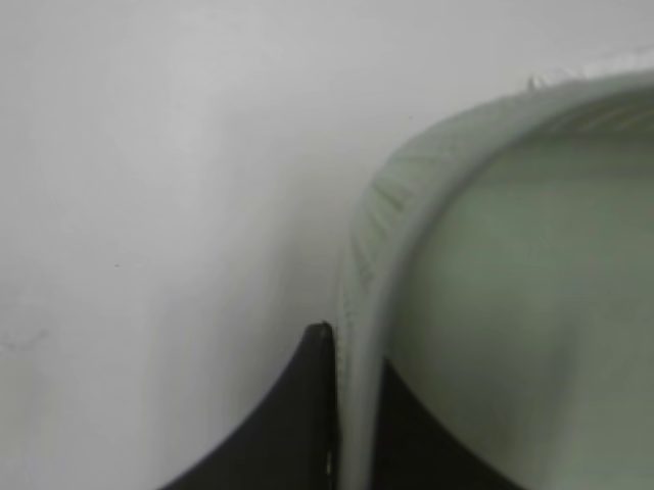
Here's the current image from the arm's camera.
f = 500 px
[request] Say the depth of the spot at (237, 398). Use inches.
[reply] About 8.1 in from the camera.
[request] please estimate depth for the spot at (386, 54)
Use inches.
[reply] Approximately 7.8 in.
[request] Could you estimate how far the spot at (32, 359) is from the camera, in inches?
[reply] Roughly 7.7 in.
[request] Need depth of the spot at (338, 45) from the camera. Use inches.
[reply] 7.7 in from the camera.
